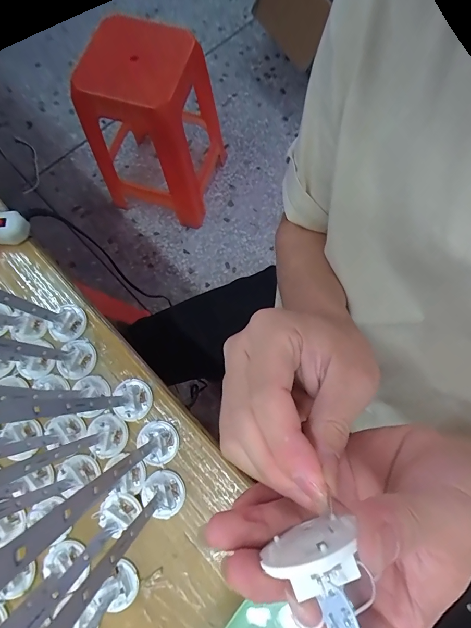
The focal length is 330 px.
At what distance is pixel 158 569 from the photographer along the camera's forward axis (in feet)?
0.94

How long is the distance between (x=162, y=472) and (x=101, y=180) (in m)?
1.26

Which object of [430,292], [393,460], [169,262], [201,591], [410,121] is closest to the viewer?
[393,460]

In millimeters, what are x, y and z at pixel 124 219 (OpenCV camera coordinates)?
(-422, -361, 1251)

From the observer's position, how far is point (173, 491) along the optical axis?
293mm

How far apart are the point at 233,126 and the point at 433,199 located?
1365 mm

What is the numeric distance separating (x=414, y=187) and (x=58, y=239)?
113.7 centimetres

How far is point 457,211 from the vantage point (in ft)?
0.64

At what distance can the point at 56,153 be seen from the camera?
126.7 centimetres

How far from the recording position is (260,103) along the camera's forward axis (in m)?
1.40

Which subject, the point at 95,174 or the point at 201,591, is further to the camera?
the point at 95,174

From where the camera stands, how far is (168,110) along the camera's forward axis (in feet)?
2.74

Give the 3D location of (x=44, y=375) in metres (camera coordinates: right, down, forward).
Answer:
(-0.190, 0.061, 0.325)

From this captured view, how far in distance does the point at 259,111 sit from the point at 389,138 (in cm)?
138.5

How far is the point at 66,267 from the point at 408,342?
47.09 inches

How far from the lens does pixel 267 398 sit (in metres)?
0.14

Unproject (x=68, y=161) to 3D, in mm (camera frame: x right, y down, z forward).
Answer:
(-650, -593, 1277)

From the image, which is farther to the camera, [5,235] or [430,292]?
[5,235]

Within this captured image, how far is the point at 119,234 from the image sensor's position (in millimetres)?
1227

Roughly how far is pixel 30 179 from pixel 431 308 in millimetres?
1645

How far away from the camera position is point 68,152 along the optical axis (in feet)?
4.22

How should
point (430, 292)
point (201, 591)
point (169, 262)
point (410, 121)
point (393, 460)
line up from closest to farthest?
1. point (393, 460)
2. point (410, 121)
3. point (430, 292)
4. point (201, 591)
5. point (169, 262)

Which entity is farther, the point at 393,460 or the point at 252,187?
the point at 252,187
